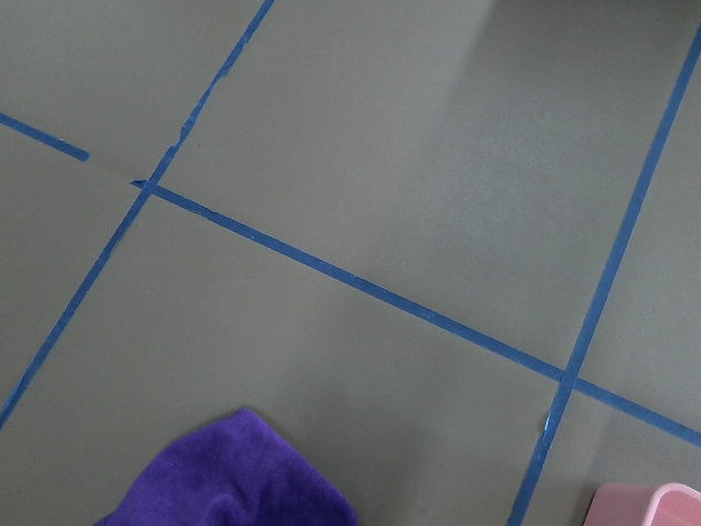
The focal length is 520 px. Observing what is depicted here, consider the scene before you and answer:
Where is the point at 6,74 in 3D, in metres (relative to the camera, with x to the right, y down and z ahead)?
(-0.353, -0.193, 0.529)

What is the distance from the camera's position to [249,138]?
0.490m

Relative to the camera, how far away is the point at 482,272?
1.440 ft

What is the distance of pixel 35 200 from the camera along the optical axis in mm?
484

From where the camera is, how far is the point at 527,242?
44.4cm

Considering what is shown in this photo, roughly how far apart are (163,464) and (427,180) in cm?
32.0

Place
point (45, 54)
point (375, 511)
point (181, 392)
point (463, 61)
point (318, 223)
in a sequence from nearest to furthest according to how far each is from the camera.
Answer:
point (375, 511)
point (181, 392)
point (318, 223)
point (463, 61)
point (45, 54)

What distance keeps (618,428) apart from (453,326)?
0.474 feet

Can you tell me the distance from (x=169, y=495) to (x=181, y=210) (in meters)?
0.238

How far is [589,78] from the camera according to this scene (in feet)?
1.590

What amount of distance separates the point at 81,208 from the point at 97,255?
5.1 cm

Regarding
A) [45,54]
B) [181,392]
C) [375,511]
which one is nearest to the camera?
[375,511]

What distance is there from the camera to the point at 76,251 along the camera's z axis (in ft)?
1.533

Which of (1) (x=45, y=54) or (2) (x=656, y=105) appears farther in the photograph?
(1) (x=45, y=54)

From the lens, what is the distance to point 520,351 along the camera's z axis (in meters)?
0.419

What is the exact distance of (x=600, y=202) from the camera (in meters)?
0.450

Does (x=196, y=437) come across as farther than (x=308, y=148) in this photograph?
No

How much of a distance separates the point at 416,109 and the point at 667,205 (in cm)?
23.4

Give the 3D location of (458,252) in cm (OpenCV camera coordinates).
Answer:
(9.3, -0.9, 44.5)

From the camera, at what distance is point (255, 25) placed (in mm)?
527

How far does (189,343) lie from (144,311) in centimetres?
5.0

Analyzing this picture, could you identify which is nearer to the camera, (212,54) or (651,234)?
(651,234)

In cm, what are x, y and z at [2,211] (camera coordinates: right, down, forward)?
(-32.5, -4.8, 48.3)
